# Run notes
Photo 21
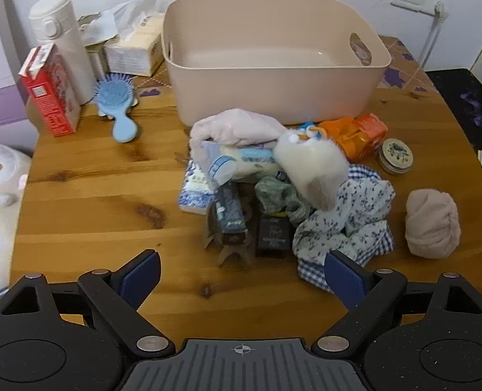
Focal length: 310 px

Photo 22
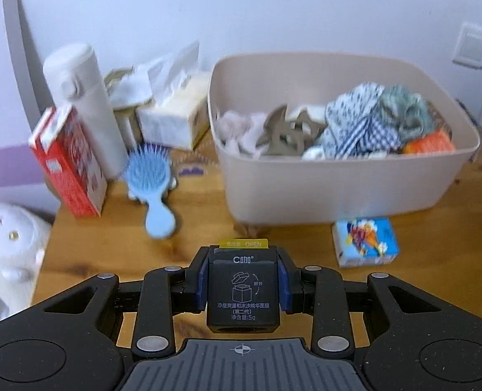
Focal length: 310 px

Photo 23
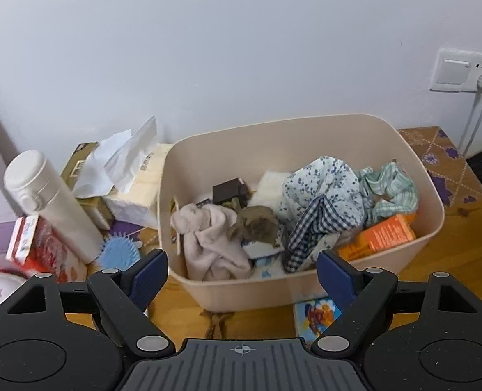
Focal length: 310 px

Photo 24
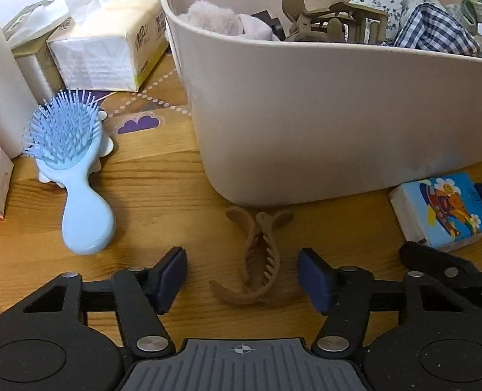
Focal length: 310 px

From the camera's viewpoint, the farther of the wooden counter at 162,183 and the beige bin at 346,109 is the wooden counter.
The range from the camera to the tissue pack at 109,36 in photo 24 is 19 centimeters.
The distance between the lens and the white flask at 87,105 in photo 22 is 30 centimeters.
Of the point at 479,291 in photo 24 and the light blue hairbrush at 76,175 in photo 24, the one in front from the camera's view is the point at 479,291 in photo 24.
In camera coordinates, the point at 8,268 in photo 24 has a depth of 16 centimeters.
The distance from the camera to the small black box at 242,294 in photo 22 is 12 centimeters.
